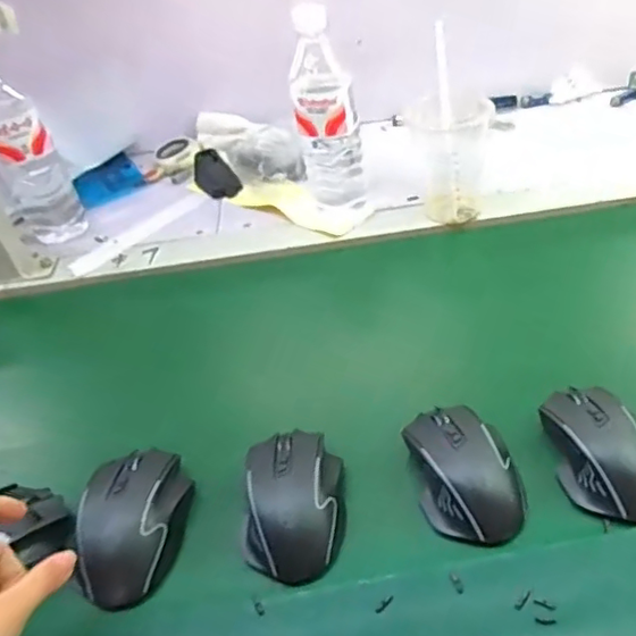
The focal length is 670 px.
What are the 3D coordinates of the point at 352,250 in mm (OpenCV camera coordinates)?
(48, -80, 796)

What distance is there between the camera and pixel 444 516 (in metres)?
0.478

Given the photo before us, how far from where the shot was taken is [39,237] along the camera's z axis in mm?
867

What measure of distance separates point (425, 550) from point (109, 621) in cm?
21.4

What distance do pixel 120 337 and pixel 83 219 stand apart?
7.90 inches

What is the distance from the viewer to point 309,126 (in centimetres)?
72.2

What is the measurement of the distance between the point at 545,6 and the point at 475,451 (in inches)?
26.80

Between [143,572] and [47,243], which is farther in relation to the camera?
[47,243]

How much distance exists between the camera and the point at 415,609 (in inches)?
16.94

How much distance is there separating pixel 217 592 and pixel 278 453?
102 millimetres

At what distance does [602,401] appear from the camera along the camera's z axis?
0.493m

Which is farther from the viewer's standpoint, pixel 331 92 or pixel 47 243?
pixel 47 243

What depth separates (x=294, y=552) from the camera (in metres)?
0.473

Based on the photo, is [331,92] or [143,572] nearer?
[143,572]

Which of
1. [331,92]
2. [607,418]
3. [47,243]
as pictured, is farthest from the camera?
[47,243]

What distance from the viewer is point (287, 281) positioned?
31.10 inches

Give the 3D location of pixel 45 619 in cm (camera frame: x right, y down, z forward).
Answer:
(-17.2, 19.8, 47.6)

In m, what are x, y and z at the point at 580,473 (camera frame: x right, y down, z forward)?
(0.195, 0.113, 0.468)

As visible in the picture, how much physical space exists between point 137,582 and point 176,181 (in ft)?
1.909

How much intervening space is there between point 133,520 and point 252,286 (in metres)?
0.340

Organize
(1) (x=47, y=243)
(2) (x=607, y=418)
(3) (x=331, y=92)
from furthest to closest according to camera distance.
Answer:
1. (1) (x=47, y=243)
2. (3) (x=331, y=92)
3. (2) (x=607, y=418)

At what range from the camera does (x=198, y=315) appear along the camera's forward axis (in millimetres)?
765

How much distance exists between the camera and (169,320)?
29.93 inches
